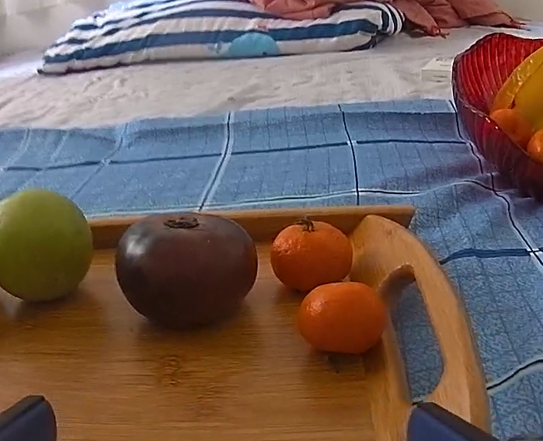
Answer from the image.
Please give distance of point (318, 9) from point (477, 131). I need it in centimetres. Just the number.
68.4
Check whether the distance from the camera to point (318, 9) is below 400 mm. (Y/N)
N
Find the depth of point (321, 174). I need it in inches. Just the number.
17.3
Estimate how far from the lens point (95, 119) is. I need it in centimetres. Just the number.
70.8
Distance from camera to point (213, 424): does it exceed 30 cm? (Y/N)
N
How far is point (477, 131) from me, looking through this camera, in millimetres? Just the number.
413
